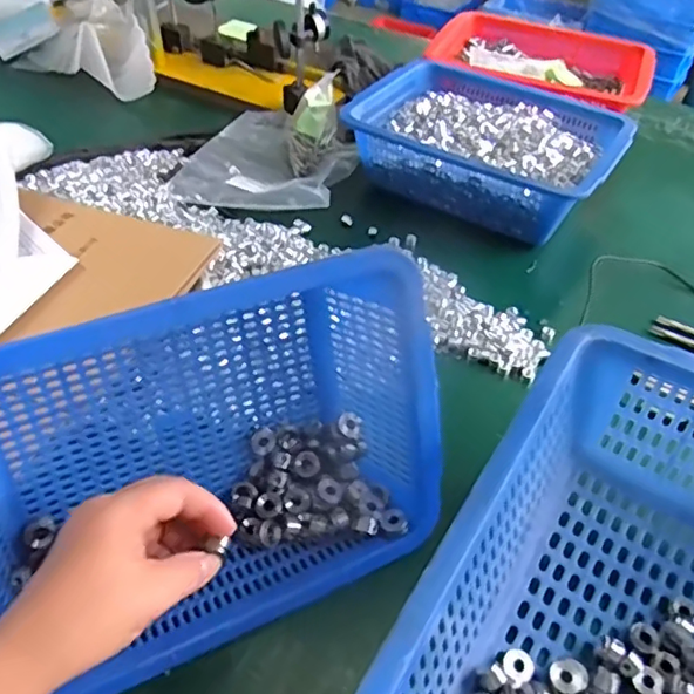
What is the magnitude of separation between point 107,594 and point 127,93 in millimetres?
844

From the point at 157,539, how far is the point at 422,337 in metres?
0.206

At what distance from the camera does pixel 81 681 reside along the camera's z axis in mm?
401

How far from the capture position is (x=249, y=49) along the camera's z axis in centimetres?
104.2

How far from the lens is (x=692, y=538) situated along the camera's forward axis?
495 mm

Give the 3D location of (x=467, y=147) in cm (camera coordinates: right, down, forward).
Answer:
(14.8, -24.6, 82.4)

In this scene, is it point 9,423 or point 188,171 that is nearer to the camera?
point 9,423

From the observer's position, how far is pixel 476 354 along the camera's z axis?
2.110 feet

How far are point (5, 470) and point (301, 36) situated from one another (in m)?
0.684

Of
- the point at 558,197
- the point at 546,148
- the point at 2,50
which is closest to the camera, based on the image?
the point at 558,197

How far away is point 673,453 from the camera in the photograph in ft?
1.623

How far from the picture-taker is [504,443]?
41.8 centimetres

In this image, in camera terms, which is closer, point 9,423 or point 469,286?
point 9,423

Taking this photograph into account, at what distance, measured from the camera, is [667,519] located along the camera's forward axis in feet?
1.650

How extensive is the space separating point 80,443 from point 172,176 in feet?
1.447

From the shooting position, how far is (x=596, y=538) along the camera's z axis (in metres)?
0.495

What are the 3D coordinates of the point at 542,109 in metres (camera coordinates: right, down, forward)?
(0.252, -0.306, 0.863)

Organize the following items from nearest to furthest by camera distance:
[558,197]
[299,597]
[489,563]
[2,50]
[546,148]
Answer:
[489,563] < [299,597] < [558,197] < [546,148] < [2,50]

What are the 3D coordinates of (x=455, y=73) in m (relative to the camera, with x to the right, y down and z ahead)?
(0.147, -0.371, 0.906)

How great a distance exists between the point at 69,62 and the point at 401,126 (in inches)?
20.96

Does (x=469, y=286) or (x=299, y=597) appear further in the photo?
(x=469, y=286)

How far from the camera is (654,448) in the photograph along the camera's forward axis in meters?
0.501

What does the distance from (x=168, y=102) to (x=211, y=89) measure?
0.234ft
